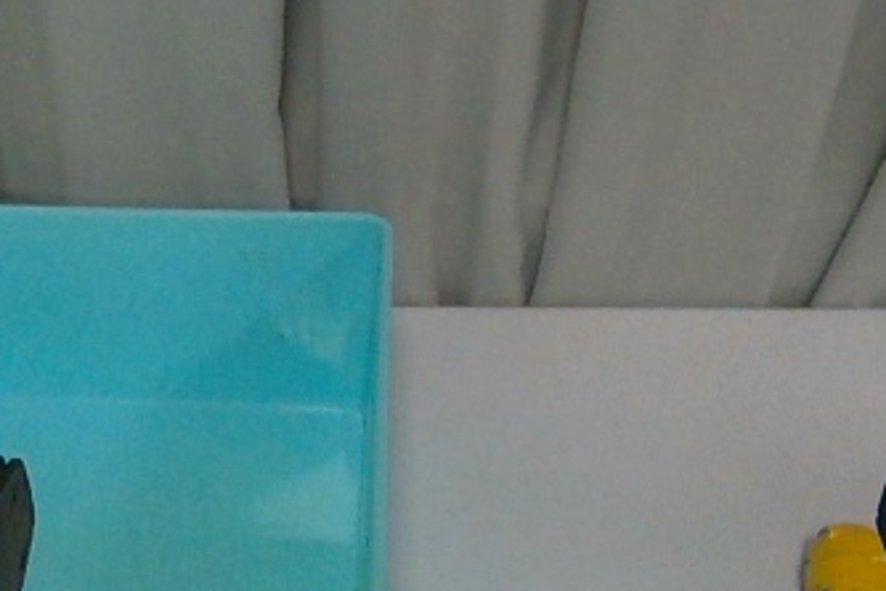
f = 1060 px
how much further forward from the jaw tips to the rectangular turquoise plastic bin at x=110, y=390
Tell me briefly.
31.6 centimeters more.
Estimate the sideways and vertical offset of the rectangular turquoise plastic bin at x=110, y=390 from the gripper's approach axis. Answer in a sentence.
Shift 11.7 centimeters left and 23.7 centimeters down.
